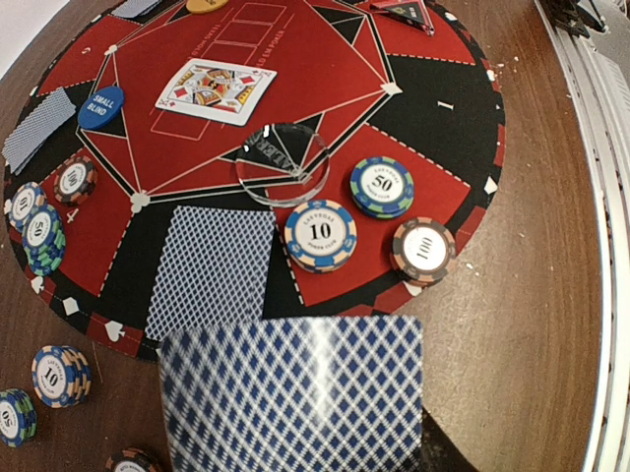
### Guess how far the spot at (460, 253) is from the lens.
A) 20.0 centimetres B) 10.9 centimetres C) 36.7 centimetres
A)

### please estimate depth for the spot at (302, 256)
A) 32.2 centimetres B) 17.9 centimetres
B)

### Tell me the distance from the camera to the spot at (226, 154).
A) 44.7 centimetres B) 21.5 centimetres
B)

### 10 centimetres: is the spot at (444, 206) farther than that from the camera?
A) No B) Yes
B)

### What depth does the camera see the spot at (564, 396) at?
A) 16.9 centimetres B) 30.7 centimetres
A)

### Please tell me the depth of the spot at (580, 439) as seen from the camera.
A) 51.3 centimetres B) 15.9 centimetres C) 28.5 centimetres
B)

